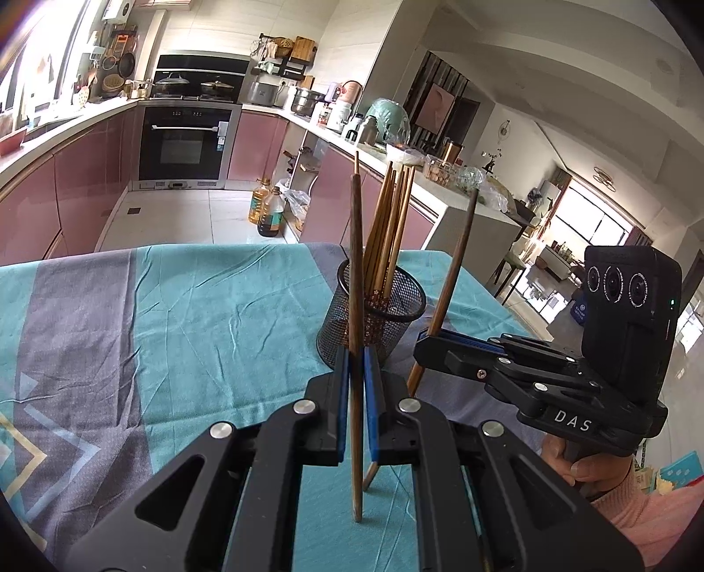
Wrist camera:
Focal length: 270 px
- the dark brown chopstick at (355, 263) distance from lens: 12.1 cm
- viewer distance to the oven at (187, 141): 164.6 cm
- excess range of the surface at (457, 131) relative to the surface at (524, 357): 345.4 cm
